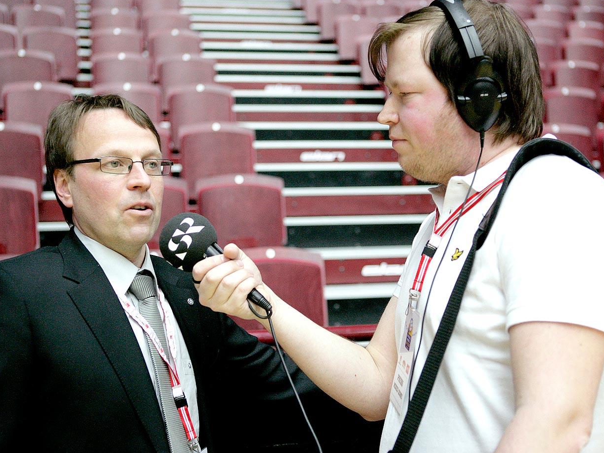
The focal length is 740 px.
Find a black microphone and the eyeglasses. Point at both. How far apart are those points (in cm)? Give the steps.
Black microphone: at (195, 247), depth ≈ 102.6 cm
Eyeglasses: at (128, 165), depth ≈ 119.1 cm
Gap across the image ≈ 18.4 cm
Depth gap = 119.1 - 102.6 = 16.5 cm
Distance = √(gap across the image² + depth gap²) = √(18.4² + 16.5²) = 24.7 cm
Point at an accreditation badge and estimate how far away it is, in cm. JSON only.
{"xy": [405, 353], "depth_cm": 95.0}
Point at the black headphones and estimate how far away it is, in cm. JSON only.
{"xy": [480, 75], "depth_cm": 92.3}
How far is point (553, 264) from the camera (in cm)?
76.2
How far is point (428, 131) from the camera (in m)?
0.972
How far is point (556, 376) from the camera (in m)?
0.740
